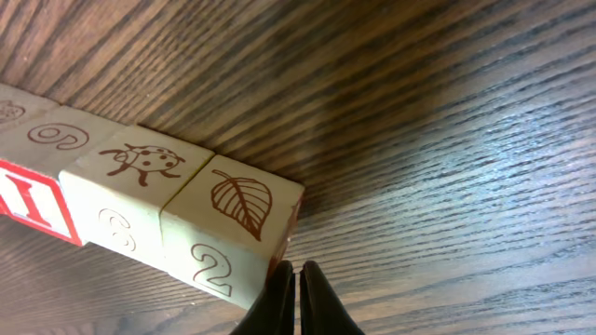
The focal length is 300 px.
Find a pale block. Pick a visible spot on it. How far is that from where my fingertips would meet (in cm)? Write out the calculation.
Where the fingertips would meet: at (294, 277), depth ~ 9.5 cm
Pale block: at (228, 218), depth ~ 8.0 cm
Forward = object depth - fingertip depth = 8.0 - 9.5 = -1.5 cm
Right of the fingertips ~ -1.7 cm
Down from the fingertips ~ -2.1 cm
Distance = sqrt(forward**2 + right**2 + down**2) = sqrt((-1.5)**2 + (-1.7)**2 + (-2.1)**2) = 3.1 cm
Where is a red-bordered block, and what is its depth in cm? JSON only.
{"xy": [32, 198], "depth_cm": 9.2}
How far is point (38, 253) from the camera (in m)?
0.19
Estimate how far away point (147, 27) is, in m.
0.08
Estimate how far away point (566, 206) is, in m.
0.08
